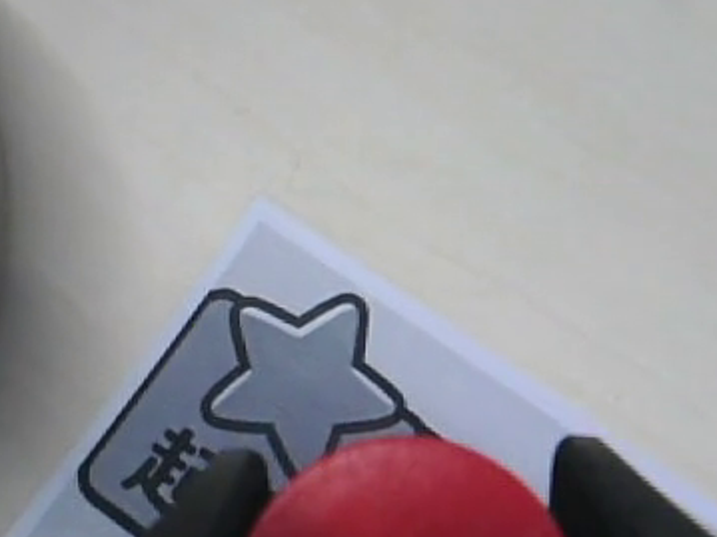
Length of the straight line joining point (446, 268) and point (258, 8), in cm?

Around 7.0 centimeters

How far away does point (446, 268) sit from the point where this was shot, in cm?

Around 19.8 centimeters

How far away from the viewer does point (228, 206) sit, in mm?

Around 205 millimeters

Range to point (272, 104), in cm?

Around 20.9 centimeters

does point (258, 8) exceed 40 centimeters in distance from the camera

No

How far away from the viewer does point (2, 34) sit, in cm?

Around 21.8 centimeters

